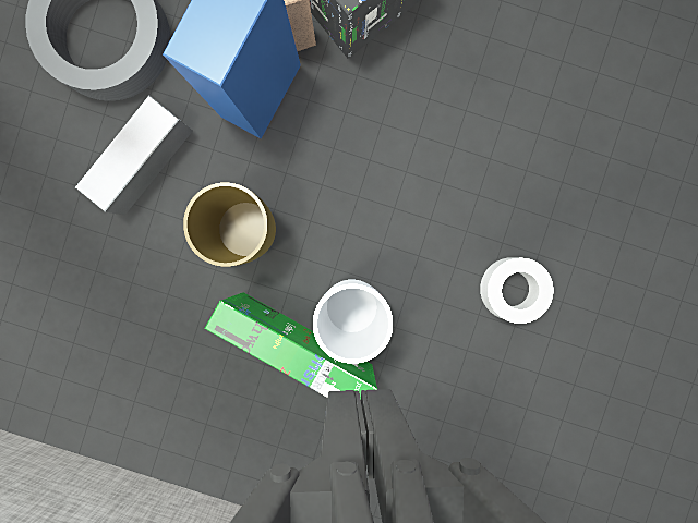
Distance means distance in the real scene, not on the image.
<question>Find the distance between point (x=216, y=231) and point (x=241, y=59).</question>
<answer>5.8 inches</answer>
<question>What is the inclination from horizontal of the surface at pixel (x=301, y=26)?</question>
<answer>90 deg</answer>
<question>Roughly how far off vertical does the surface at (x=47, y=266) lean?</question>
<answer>90 deg</answer>
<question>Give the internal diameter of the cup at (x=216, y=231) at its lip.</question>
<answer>2.2 inches</answer>
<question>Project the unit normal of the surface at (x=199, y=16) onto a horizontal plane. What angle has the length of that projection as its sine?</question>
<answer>0 deg</answer>
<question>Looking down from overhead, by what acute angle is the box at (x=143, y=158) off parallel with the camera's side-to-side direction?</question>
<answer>51 deg</answer>
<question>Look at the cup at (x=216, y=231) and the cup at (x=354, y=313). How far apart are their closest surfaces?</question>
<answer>2.3 inches</answer>
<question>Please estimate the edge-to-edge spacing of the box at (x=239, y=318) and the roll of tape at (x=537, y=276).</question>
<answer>4.5 inches</answer>
